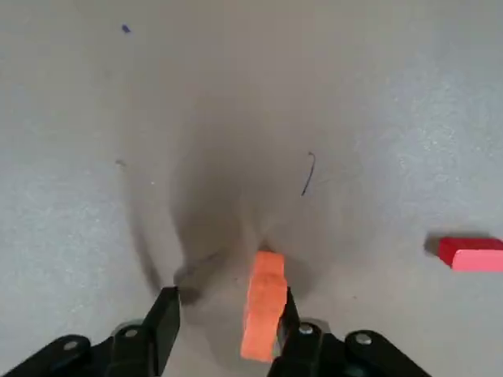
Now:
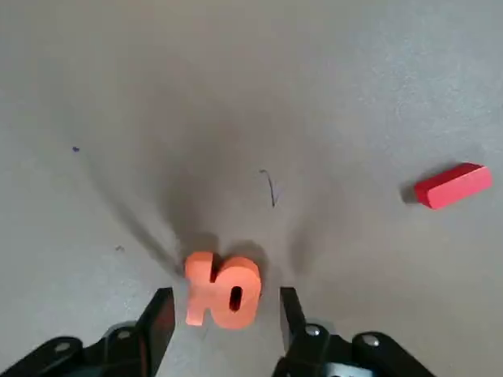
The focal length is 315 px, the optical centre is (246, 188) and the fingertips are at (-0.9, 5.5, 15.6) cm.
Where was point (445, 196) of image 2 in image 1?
[471, 261]
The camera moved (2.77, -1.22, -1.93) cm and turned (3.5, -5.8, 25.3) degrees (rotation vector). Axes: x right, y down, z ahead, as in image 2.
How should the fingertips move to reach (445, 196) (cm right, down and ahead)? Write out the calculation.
In image 1: (471, 261)
Lens distortion: small
Corrected for the turn = (471, 261) rotated by (-3.5, 5.8, -25.3) degrees = (539, 167)
Shift in x = 539 - 445 = 94 px
Pixels from centre = 539 - 246 = 293 px
Depth = (focal length * move right - pixels from centre * move ahead) / shift = (315 * 2.77 - 293 * (-1.93)) / 94 = (872.55 - (-565.49)) / 94 = 1438.04 / 94 = 15.3 cm
Right of the camera = (x - centre x) * depth / focal length = (445 - 246) * 15.3 / 315 = 9.7 cm
Down from the camera = (y - centre y) * depth / focal length = (196 - 188) * 15.3 / 315 = 0.4 cm
From the fingertips = (right, down, depth) - fingertips = (9.7, 0.4, 15.3) - (-0.9, 5.5, 15.6) = (10.6, -5.1, -0.3) cm
Between the fingers? no
